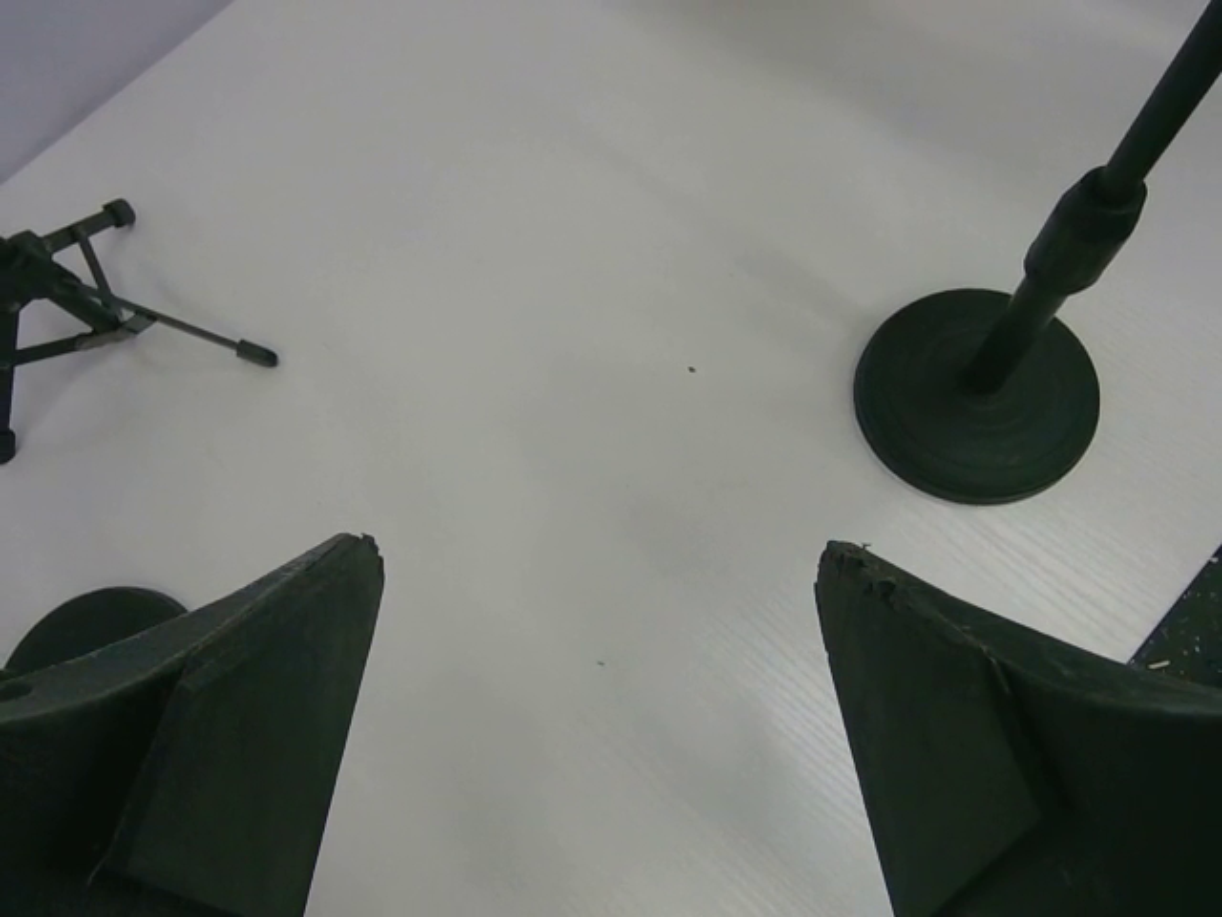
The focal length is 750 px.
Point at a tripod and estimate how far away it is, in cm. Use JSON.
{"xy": [31, 277], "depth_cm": 37.8}
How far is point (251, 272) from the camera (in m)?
0.456
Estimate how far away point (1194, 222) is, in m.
0.377
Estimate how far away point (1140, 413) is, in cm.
35.0
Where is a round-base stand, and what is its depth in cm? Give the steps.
Location: (965, 447)
Opposite edges: (870, 344), (1082, 453)
Apparent size = √((1082 - 870)² + (453 - 344)²) = 238 px
Physical size ≈ 10.8 cm
Distance = focal length × physical size / apparent size = 750 × 10.8 / 238 = 34.0 cm
